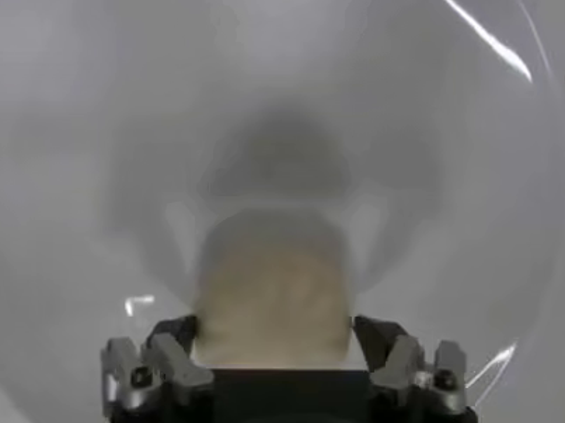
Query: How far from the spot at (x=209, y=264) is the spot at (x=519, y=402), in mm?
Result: As the crow flies, the spot at (x=519, y=402) to the spot at (x=209, y=264) is 204 millimeters.
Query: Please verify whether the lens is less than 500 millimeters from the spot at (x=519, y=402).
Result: yes
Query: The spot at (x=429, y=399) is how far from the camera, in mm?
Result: The camera is separated from the spot at (x=429, y=399) by 150 millimeters.
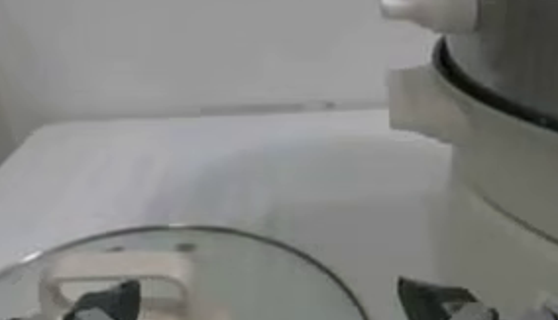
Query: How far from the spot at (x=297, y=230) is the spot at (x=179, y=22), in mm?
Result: As the crow flies, the spot at (x=179, y=22) to the spot at (x=297, y=230) is 309 millimeters.
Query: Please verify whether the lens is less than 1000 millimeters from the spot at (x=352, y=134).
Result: yes
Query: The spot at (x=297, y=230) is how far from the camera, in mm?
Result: The camera is separated from the spot at (x=297, y=230) by 504 millimeters.
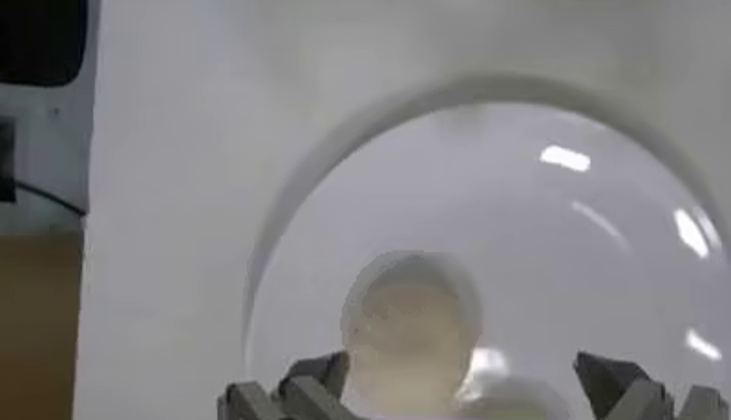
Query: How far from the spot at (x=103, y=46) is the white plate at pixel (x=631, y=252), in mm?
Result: As the crow flies, the white plate at pixel (x=631, y=252) to the spot at (x=103, y=46) is 355 millimeters.
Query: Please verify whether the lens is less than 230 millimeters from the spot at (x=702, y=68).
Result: no
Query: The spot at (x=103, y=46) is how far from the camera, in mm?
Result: The camera is separated from the spot at (x=103, y=46) by 391 millimeters.
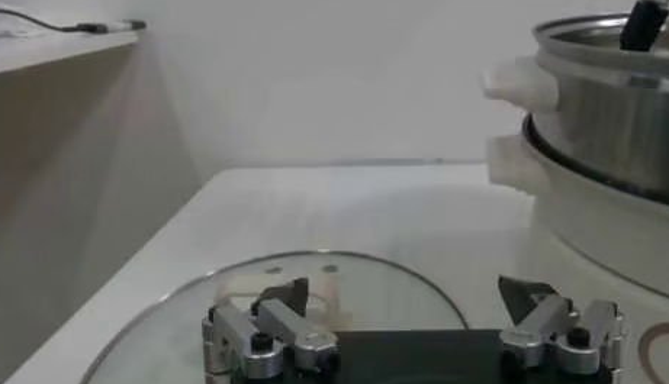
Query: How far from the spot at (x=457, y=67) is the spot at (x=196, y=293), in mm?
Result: As the crow flies, the spot at (x=196, y=293) to the spot at (x=457, y=67) is 442 millimeters.
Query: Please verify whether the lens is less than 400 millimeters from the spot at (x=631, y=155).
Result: yes
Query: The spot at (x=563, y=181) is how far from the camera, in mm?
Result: The camera is separated from the spot at (x=563, y=181) by 284 millimeters.
